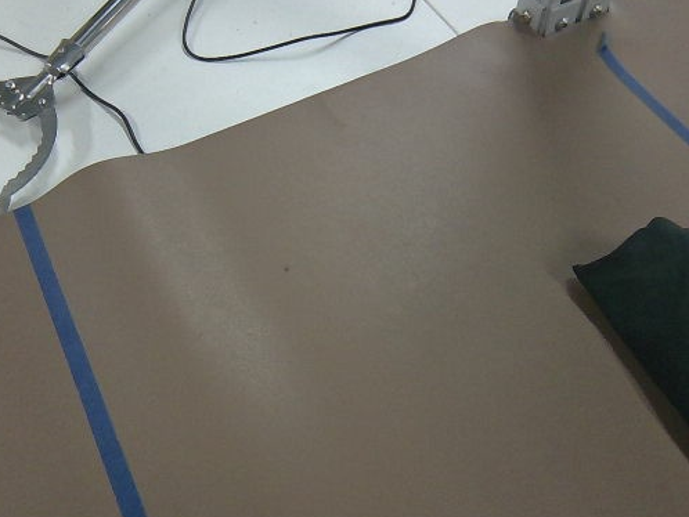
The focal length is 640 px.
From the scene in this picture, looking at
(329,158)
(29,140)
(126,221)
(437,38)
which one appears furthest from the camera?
(437,38)

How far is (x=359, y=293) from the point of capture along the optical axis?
35.8 centimetres

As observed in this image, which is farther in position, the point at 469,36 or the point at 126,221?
the point at 469,36

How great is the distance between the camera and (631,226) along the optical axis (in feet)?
1.265

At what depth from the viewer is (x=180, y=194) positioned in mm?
395

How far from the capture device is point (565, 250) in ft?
1.228

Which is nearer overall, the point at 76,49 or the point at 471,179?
the point at 471,179

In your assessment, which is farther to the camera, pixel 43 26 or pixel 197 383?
pixel 43 26

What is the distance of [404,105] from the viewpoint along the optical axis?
17.12 inches

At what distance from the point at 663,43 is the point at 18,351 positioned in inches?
18.54

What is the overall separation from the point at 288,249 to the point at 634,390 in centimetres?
20.3

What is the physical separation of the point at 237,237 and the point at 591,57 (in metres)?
0.284

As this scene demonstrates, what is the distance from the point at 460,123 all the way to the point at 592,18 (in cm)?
14.8

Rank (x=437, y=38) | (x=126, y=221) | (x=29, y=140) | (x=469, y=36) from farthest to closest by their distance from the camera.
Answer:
(x=437, y=38) → (x=29, y=140) → (x=469, y=36) → (x=126, y=221)

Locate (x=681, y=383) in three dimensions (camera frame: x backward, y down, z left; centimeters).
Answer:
(-32.6, 6.5, -17.4)

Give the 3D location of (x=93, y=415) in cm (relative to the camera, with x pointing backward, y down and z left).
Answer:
(-32.2, 7.8, 12.5)

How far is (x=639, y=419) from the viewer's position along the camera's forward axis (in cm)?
32.2

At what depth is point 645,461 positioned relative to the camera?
1.016 feet

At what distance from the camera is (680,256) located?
0.342 m

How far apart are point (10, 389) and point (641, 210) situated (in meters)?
0.369

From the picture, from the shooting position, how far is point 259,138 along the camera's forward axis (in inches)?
16.52

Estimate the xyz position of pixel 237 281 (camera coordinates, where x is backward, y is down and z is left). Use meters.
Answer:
(-0.363, 0.013, 0.060)

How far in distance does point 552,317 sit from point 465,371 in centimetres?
6.1
